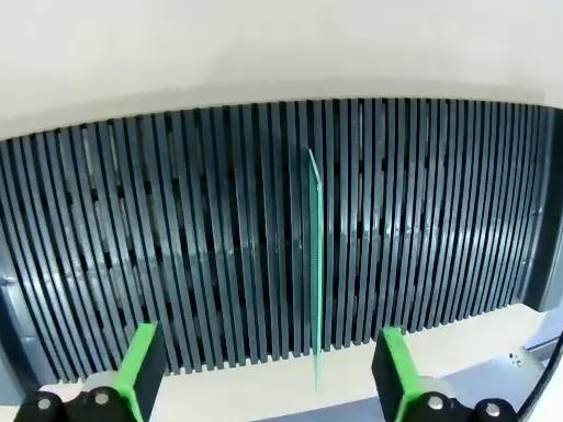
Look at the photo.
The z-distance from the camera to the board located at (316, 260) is 0.238 m.
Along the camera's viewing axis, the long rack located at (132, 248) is 0.224 m out.
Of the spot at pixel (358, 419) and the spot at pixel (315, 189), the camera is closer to the spot at pixel (315, 189).
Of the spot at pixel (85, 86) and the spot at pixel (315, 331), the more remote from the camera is the spot at pixel (315, 331).
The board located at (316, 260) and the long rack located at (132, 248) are 0.113 m apart.
